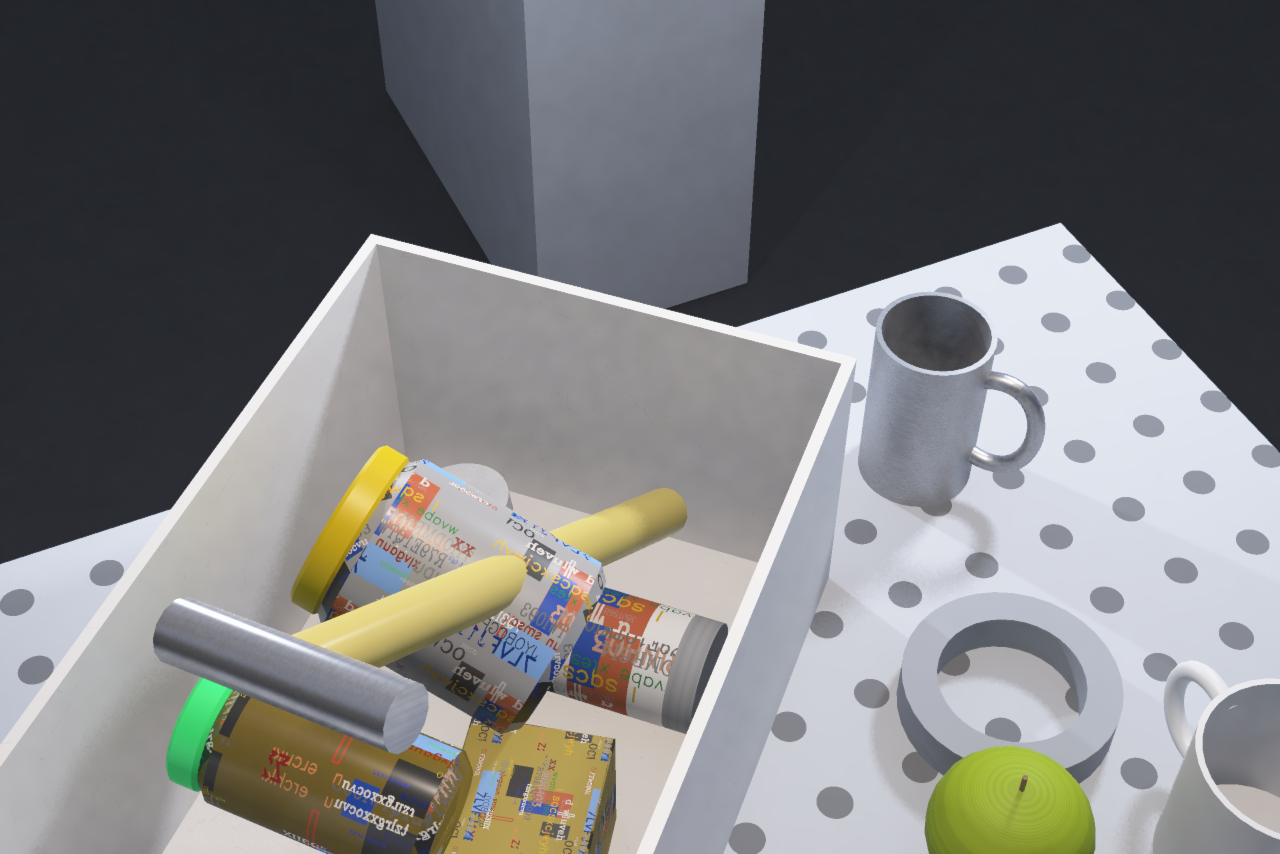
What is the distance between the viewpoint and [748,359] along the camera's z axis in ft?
2.887

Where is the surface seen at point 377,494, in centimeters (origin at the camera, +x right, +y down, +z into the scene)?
(-11.5, 2.9, 78.0)

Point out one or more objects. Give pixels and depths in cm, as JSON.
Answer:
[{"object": "hammer", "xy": [384, 632], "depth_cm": 69.5}, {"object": "mug", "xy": [1231, 762], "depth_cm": 87.7}]

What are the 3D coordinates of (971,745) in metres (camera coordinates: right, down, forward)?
(0.164, 0.158, 0.883)

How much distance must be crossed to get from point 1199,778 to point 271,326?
1752 millimetres

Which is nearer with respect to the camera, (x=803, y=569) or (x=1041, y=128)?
(x=803, y=569)

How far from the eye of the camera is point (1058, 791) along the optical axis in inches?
32.00

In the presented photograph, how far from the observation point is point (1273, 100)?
8.881ft

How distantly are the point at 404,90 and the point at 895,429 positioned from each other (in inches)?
69.23

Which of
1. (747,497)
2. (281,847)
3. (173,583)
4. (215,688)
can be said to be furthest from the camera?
(747,497)

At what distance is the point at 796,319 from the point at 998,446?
0.156 m

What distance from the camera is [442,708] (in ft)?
3.026

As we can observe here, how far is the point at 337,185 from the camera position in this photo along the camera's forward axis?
256.2 centimetres

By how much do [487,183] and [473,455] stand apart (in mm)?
1361

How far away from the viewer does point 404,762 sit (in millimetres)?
742

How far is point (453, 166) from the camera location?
2.469m

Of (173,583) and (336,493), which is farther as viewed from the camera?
(336,493)

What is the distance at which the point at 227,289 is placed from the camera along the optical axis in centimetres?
241.1
